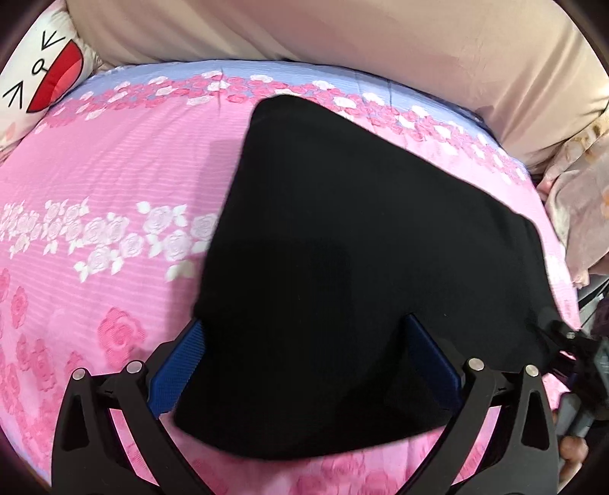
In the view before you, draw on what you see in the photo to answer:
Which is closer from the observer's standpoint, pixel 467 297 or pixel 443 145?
pixel 467 297

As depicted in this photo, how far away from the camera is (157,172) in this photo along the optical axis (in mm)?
170

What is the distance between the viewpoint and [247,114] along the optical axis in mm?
236

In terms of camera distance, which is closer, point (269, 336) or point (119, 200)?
point (269, 336)

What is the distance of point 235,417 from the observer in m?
0.085

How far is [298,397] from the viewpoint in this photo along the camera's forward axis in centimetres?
8.9

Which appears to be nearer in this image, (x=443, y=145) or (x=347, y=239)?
(x=347, y=239)

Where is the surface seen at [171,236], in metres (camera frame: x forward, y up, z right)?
(0.144, 0.008, -0.090)

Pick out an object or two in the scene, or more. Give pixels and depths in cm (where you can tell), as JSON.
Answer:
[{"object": "black pants", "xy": [342, 266], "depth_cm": 11.2}, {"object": "pink rose bedspread", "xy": [95, 182]}, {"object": "beige quilt", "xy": [380, 45]}, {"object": "floral blanket", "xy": [579, 213]}, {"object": "white cartoon-face pillow", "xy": [42, 75]}]

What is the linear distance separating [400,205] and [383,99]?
32.8cm

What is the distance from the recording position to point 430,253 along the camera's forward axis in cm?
12.0

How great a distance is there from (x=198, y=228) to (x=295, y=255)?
0.082 m

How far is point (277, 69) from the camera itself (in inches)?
12.76

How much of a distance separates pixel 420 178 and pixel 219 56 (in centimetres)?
43.6

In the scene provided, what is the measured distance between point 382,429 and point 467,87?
0.543 metres

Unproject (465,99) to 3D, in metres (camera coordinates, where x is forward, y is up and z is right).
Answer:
(0.334, 0.318, 0.351)

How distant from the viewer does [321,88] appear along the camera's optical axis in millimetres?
314

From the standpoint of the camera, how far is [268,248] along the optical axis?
11.3 cm
